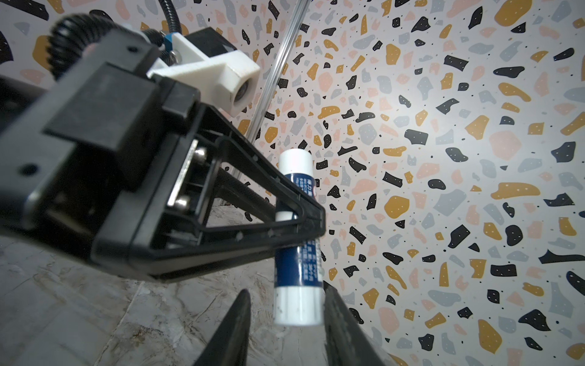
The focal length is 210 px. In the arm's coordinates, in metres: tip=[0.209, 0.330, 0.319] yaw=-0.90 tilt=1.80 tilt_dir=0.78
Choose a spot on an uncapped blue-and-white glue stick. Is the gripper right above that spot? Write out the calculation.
Uncapped blue-and-white glue stick: at (299, 263)
Where the gripper would land: (285, 298)
Offset right in the image: about 0.001 m
Offset up in the image: about 0.007 m
Image right, in the arm's axes = (cos(yaw), sin(yaw)) = (cos(-0.90), sin(-0.90)) = (0.622, -0.783)
Image up, in the arm's axes = (-sin(yaw), cos(yaw)) = (0.783, 0.622)
Move = offset right * image right + offset up * image up = 0.001 * (0.622, -0.783) + 0.007 * (0.783, 0.622) = (0.006, 0.004) m
Target = tip + move = (0.209, 0.330) + (0.006, 0.004) = (0.215, 0.334) m
Length of the move = sqrt(0.006^2 + 0.004^2) = 0.007 m
Lined up (within 0.02 m)? 0.007 < 0.02, so yes
